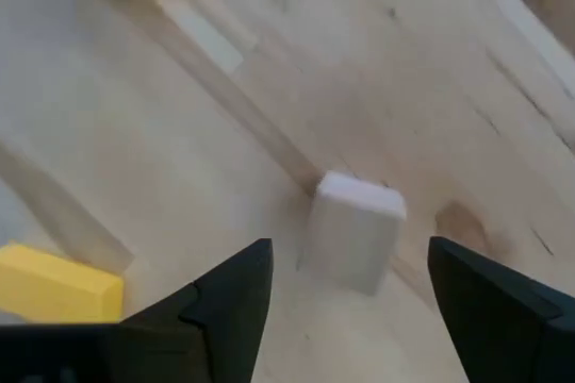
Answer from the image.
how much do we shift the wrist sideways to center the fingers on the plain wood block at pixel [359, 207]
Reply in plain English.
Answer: Roughly 0.2 cm right.
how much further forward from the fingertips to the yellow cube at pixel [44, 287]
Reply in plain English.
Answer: Something like 3.6 cm.
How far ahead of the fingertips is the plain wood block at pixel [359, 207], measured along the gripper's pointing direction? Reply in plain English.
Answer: About 1.1 cm, forward only.
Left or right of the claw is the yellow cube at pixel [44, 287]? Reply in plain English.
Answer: Confirmed: left.
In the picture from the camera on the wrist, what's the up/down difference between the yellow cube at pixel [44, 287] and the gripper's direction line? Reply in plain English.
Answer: Around 4.0 cm down, I think.
